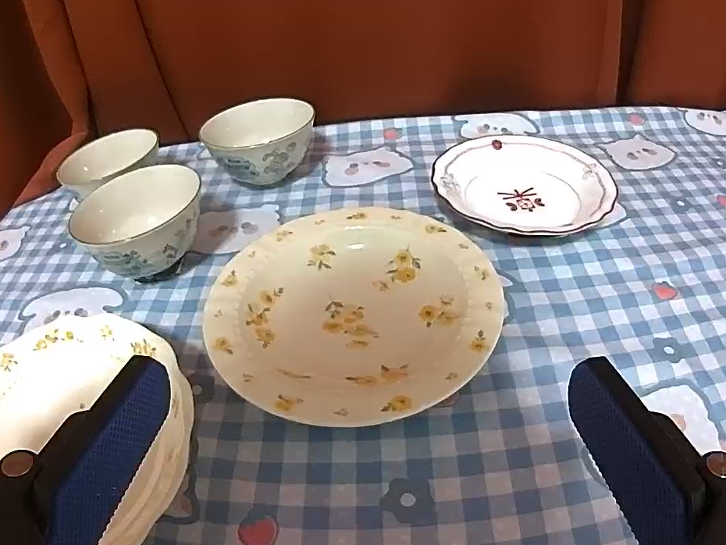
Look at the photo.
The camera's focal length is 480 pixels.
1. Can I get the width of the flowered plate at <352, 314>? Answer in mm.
203 millimetres
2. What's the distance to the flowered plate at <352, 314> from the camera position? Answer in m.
0.351 metres
